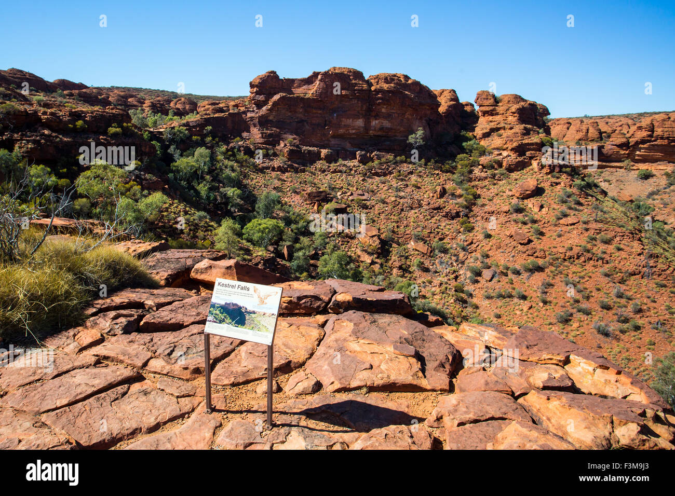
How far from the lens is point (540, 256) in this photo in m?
24.1

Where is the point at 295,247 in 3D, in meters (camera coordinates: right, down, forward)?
(-3.15, -0.06, 25.92)

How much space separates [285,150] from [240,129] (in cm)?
670

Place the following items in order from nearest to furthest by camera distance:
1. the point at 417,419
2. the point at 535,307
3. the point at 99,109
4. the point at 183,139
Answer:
the point at 417,419 → the point at 535,307 → the point at 99,109 → the point at 183,139

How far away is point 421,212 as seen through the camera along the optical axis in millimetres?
31875

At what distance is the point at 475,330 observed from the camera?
811 cm

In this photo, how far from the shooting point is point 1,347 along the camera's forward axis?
471 cm

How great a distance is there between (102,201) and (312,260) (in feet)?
44.6

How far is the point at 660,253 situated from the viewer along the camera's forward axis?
22.3 m

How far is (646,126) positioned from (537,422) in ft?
182

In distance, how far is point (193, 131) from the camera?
3762 cm

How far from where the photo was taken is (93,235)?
9367 millimetres

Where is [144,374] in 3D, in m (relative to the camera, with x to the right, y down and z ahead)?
(-2.67, 1.74, 4.81)

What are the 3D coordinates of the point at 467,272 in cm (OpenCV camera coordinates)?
(949, 176, 2544)

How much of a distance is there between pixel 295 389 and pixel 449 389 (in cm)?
233

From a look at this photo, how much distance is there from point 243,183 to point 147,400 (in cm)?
3242

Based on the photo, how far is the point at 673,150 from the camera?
41906mm

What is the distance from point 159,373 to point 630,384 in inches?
293

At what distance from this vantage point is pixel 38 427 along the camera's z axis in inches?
139

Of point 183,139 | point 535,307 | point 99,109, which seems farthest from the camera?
point 183,139

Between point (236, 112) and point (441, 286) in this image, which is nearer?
point (441, 286)

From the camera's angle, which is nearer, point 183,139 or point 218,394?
point 218,394

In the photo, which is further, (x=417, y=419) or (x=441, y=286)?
(x=441, y=286)
